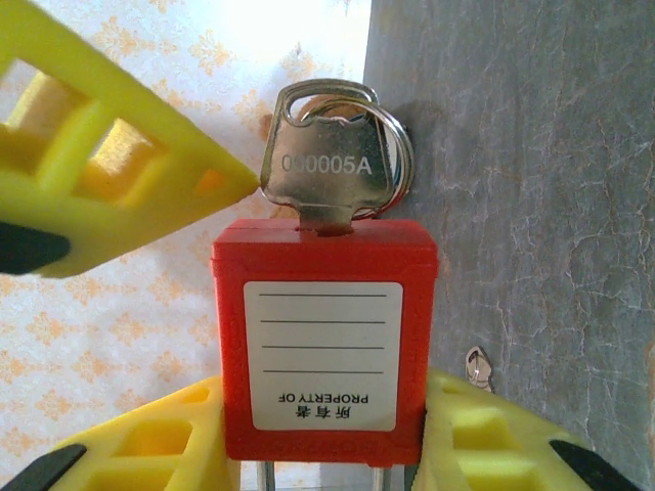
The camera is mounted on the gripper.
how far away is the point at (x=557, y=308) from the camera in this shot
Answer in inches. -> Around 7.8in.
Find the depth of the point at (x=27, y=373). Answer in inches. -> 25.4in or so.
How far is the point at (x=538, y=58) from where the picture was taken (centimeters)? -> Depth: 21.8cm.
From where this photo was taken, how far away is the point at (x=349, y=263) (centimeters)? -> 6.7cm.
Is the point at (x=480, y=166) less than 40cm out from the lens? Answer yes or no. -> Yes.
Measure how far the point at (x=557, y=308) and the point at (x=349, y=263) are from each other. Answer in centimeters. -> Around 17.4cm, point to point.
